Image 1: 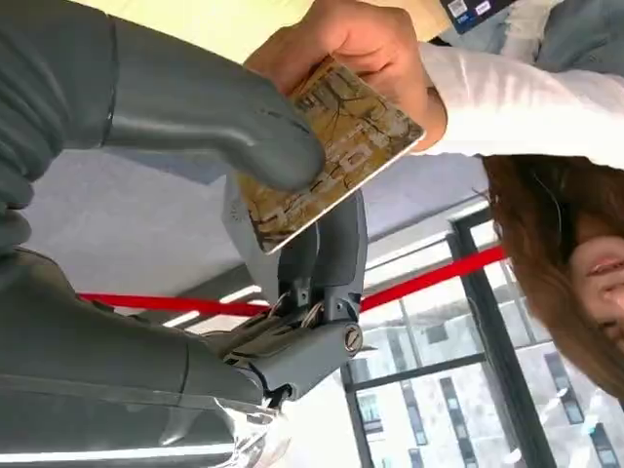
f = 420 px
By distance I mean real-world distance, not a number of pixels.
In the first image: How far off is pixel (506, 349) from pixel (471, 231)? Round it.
I'd say 3 feet.

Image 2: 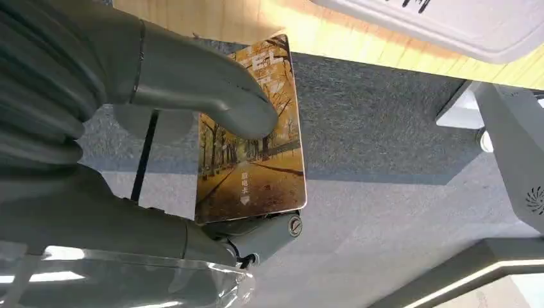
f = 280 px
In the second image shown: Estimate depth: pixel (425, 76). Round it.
4 feet.

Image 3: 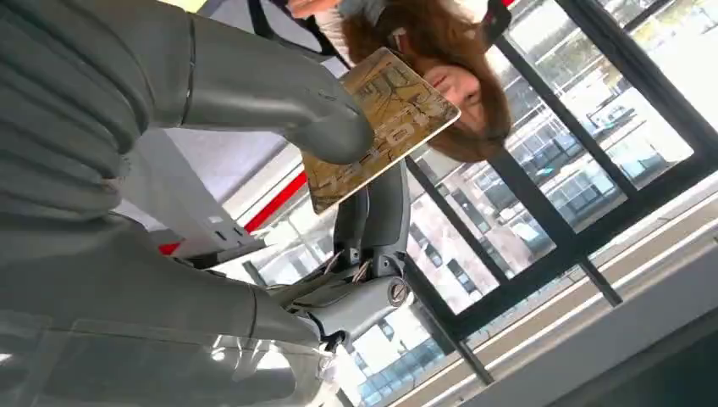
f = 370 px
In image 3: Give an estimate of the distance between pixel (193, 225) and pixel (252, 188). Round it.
I'd say 8 feet.

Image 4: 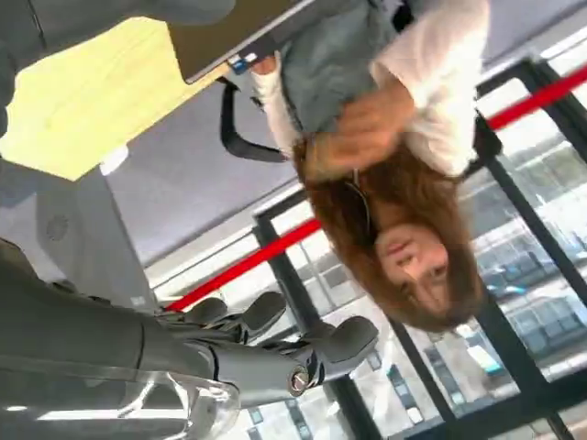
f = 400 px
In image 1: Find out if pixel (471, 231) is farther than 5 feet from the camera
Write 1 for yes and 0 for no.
1

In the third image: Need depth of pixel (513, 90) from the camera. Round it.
I'd say 11 feet.

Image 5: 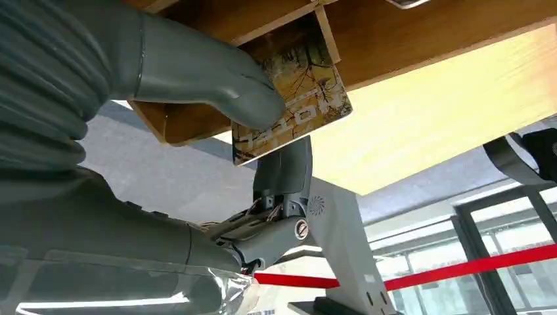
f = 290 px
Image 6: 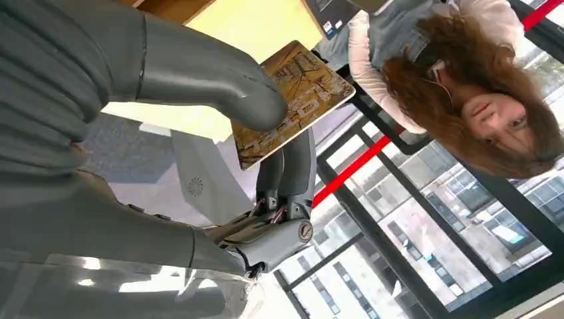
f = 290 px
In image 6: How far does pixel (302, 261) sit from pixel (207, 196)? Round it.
Close to 9 feet.

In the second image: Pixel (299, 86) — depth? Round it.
Close to 4 feet.

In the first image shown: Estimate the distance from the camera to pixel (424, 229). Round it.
It's roughly 11 feet from the lens.

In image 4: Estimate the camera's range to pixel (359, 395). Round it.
Maybe 11 feet.

